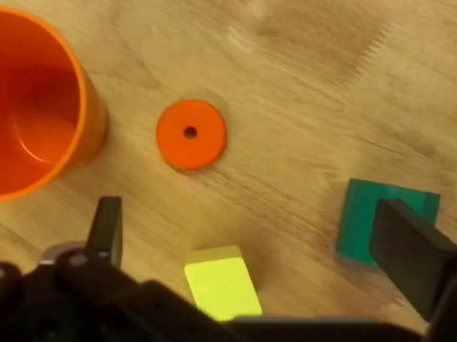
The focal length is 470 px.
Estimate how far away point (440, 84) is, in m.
0.24
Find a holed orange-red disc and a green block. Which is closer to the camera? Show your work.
Holed orange-red disc: at (191, 132), depth ≈ 25.0 cm
Green block: at (365, 191), depth ≈ 22.7 cm
Depths: 22.7 < 25.0
Closer to the camera: green block
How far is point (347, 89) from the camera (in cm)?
24.6
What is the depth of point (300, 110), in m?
0.25
